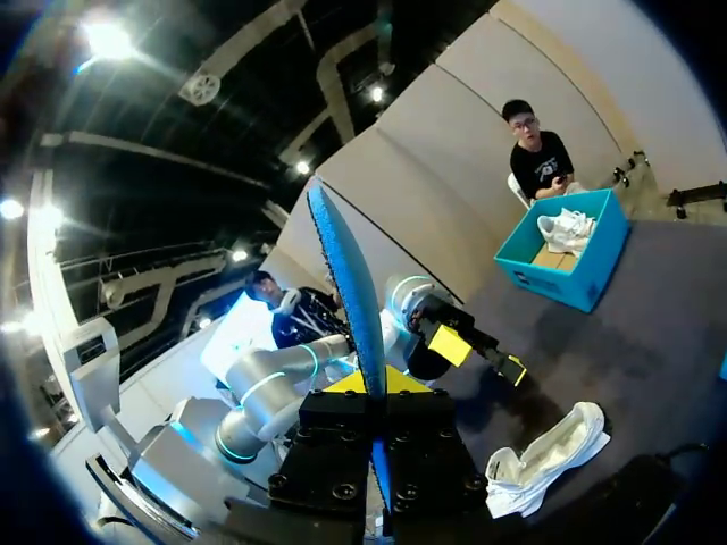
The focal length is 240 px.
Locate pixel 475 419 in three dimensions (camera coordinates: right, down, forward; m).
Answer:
(0.250, 0.364, 0.508)

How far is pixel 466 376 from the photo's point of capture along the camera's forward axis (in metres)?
0.67

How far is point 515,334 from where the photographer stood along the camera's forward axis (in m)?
0.61

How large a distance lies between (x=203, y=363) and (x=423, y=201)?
2.50m

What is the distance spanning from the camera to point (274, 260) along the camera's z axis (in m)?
2.07

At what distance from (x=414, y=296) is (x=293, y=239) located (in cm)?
180.3

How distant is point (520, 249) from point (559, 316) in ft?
1.05

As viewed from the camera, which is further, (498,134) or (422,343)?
(498,134)

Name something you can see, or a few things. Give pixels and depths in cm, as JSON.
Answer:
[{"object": "insole", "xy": [351, 308], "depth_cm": 8.4}]

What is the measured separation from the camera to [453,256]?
5.877 ft

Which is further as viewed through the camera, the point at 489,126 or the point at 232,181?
the point at 232,181

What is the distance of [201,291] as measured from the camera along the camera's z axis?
4.76m

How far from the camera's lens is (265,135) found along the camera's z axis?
3636mm

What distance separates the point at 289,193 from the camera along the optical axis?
5.17 meters

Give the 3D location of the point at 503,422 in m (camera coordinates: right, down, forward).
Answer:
(0.289, 0.334, 0.427)

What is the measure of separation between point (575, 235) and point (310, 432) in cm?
74.8

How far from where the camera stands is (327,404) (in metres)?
0.08

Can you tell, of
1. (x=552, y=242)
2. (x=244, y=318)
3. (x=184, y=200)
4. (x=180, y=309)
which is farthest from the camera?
(x=180, y=309)
